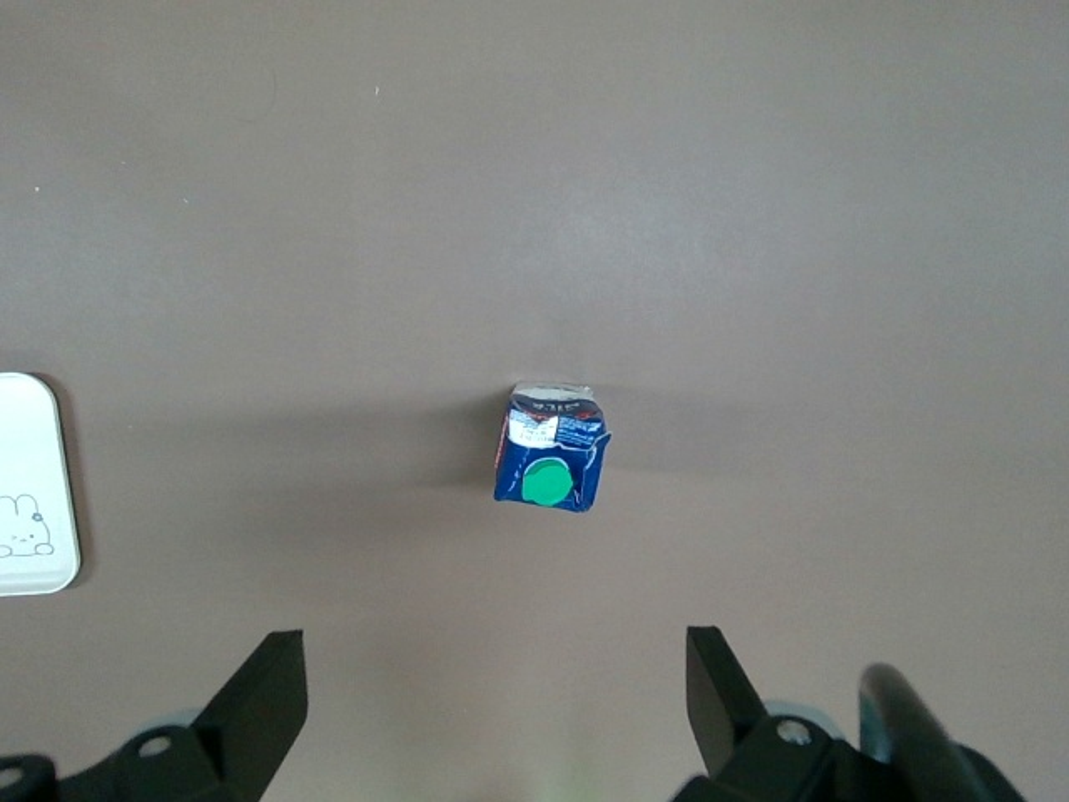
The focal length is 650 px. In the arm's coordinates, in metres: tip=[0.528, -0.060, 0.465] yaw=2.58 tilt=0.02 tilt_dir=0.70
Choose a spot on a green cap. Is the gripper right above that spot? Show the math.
Green cap: at (547, 477)
Where the gripper would land: (520, 441)
Error right in the picture ≈ 0.017 m
Error up in the picture ≈ -0.025 m
Picture right, in the arm's axes = (cos(yaw), sin(yaw)) = (cos(2.58), sin(2.58)) = (-0.846, 0.533)
Picture up, in the arm's axes = (-sin(yaw), cos(yaw)) = (-0.533, -0.846)
Move = error right × picture right + error up × picture up = 0.017 × (-0.846, 0.533) + (-0.025) × (-0.533, -0.846) = (-0.001, 0.030) m
Target = tip + move = (0.528, -0.060) + (-0.001, 0.030) = (0.527, -0.030) m
Length of the move = √((-0.001)² + 0.030²) = 0.030 m
Lined up (within 0.02 m)? 0.030 ≥ 0.02, so no
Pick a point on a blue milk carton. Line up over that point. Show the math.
Blue milk carton: at (555, 433)
Where the gripper would land: (520, 441)
Error right in the picture ≈ 0.023 m
Error up in the picture ≈ 0.004 m
Picture right, in the arm's axes = (cos(yaw), sin(yaw)) = (cos(2.58), sin(2.58)) = (-0.846, 0.533)
Picture up, in the arm's axes = (-sin(yaw), cos(yaw)) = (-0.533, -0.846)
Move = error right × picture right + error up × picture up = 0.023 × (-0.846, 0.533) + 0.004 × (-0.533, -0.846) = (-0.022, 0.009) m
Target = tip + move = (0.528, -0.060) + (-0.022, 0.009) = (0.506, -0.051) m
Length of the move = √((-0.022)² + 0.009²) = 0.024 m
Lined up before moving (within 0.02 m)? 0.024 ≥ 0.02, so no
